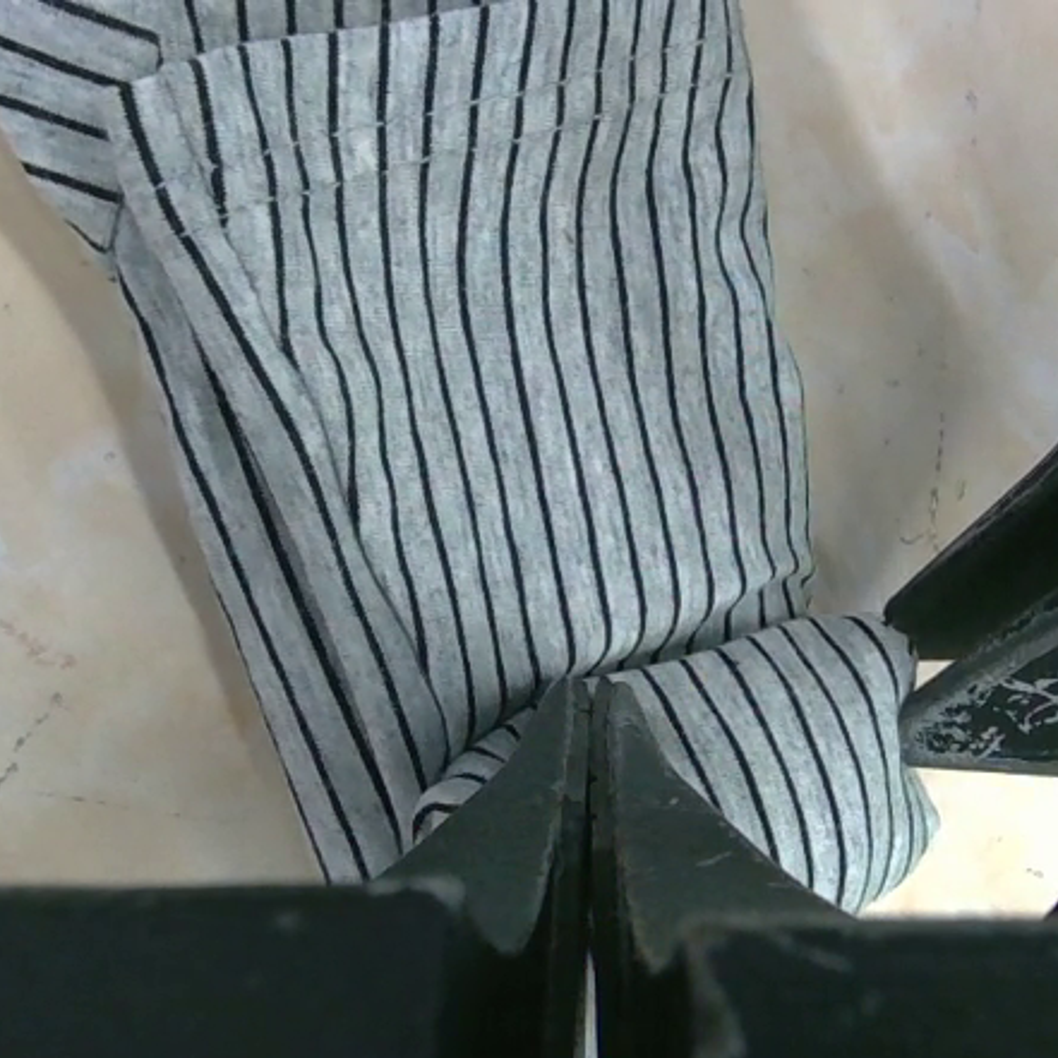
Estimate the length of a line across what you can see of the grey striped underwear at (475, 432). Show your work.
Actual size ~ 9.3 cm
Edges: (189, 510), (784, 349)
Apparent size = sqrt((784 - 189)**2 + (510 - 349)**2) = 616 px
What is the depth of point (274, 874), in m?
0.145
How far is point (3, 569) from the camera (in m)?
0.128
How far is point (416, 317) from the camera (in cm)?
13.8
